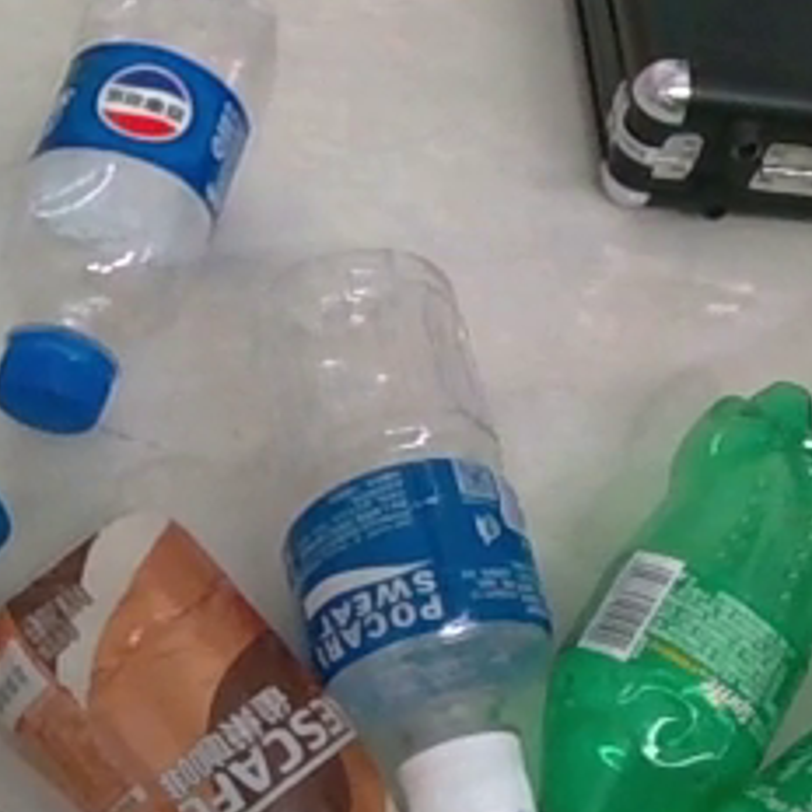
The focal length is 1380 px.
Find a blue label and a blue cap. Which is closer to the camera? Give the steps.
Blue label: pixel (411, 551), depth ≈ 33.7 cm
Blue cap: pixel (54, 376), depth ≈ 37.3 cm
Depths: 33.7 < 37.3
Closer to the camera: blue label
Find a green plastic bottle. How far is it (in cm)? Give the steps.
Position in the image: (677, 680)
Endpoints: (584, 617), (775, 727)
Size in pixels = √((775 - 584)² + (727 - 617)²) = 220 px
Physical size ≈ 5.6 cm
Depth = focal length · physical size / size in pixels = 1380 · 5.6 / 220 = 35.1 cm
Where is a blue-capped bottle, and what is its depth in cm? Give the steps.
Position in the image: (131, 166)
Endpoints: (32, 158), (211, 229)
Size in pixels = √((211 - 32)² + (229 - 158)²) = 193 px
Physical size ≈ 5.3 cm
Depth = focal length · physical size / size in pixels = 1380 · 5.3 / 193 = 37.9 cm
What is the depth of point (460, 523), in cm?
34.2
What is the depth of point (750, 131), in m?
0.470
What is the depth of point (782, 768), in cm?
34.6
